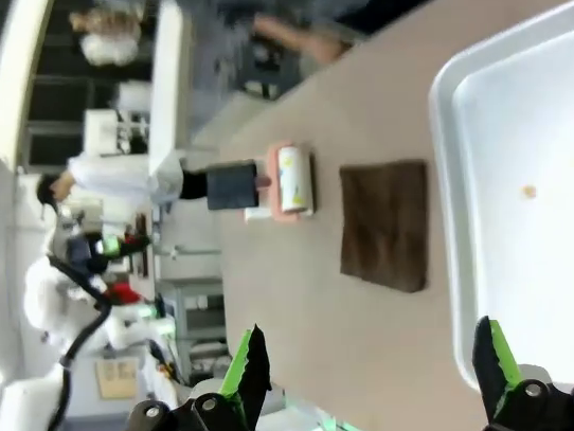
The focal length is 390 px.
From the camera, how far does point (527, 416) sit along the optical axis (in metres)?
0.071

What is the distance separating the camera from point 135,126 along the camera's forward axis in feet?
16.465

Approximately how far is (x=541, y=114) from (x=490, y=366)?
0.983 feet

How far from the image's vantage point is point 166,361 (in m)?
2.224

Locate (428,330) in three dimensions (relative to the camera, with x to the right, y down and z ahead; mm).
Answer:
(167, 136, 422)

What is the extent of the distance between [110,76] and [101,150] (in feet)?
6.013

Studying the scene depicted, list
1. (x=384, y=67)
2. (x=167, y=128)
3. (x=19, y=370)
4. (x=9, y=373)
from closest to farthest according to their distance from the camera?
(x=384, y=67) → (x=167, y=128) → (x=9, y=373) → (x=19, y=370)

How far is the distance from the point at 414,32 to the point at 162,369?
2352 millimetres

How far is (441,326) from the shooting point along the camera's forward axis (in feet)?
1.331

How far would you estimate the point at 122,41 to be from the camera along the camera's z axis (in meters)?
4.504

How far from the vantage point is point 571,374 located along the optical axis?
262 millimetres

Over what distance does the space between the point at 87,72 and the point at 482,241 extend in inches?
259.83

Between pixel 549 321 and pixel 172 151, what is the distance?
67.65 inches

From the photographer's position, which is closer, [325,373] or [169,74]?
[325,373]

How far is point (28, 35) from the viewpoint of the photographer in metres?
4.503

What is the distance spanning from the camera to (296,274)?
69.1 centimetres

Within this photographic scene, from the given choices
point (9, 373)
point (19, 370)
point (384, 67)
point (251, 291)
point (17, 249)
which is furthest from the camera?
point (17, 249)

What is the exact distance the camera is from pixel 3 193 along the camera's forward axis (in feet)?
14.104

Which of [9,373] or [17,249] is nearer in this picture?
[9,373]

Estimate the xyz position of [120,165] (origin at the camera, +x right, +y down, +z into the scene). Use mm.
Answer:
(-1019, -306, 2204)

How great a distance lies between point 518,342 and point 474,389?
0.079 m

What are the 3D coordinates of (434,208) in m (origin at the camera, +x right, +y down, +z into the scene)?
(0.169, -0.009, 0.421)

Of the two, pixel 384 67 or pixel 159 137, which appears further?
pixel 159 137
